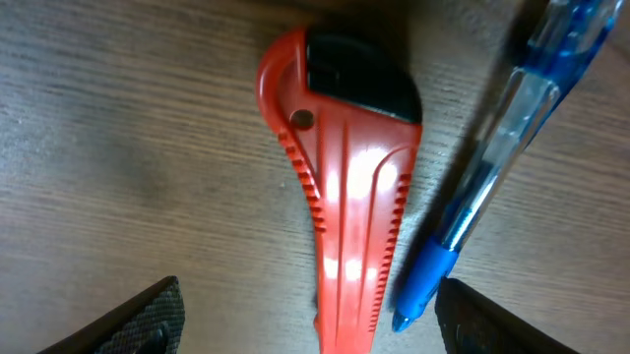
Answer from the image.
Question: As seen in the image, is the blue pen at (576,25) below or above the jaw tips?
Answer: Above

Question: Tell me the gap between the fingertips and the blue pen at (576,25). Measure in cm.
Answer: Roughly 9.1 cm

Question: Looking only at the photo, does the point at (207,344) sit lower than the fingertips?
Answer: Yes

